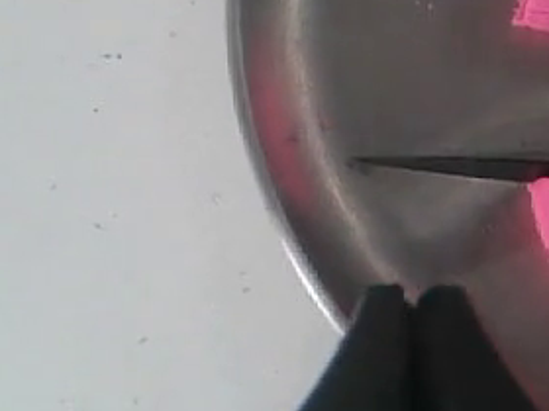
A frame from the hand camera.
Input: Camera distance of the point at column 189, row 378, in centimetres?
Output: Roughly 25.4 cm.
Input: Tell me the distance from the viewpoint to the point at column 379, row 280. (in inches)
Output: Roughly 9.3 in.
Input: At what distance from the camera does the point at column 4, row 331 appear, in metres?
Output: Roughly 0.262 m.
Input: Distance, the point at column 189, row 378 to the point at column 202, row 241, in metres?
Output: Roughly 0.034 m.
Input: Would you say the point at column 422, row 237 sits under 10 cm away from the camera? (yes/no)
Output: No.
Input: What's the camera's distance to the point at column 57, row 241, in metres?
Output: Roughly 0.262 m.
